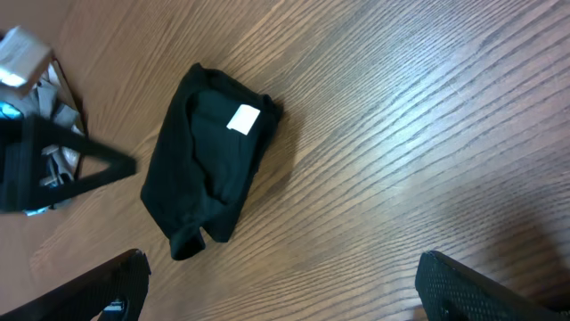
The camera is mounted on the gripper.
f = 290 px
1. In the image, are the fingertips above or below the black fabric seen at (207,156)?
below
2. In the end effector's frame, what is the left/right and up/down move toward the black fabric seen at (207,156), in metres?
left by 0.097 and down by 0.078
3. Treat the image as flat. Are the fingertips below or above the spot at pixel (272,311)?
above
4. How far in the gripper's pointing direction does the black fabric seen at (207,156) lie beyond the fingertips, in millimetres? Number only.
262
